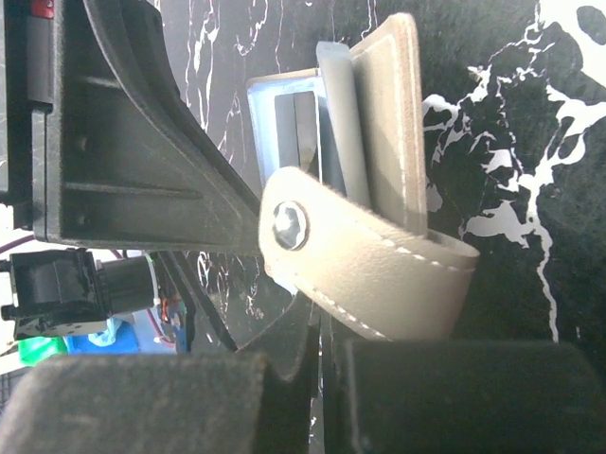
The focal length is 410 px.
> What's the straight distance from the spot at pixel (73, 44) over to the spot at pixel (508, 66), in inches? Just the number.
5.5
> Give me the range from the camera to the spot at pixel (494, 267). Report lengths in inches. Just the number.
4.4
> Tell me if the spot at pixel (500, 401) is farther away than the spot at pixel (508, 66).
No.
